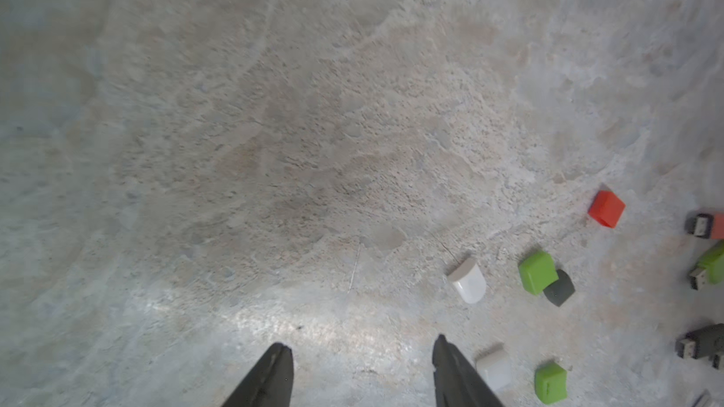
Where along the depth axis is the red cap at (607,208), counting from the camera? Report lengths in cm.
17.3 cm

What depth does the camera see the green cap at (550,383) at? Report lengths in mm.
178 mm

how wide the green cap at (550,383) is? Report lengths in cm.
2.1 cm

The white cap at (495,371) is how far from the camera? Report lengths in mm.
170 mm

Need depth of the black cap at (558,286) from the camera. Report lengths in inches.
6.7 in

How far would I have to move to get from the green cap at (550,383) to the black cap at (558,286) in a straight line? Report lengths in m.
0.057 m

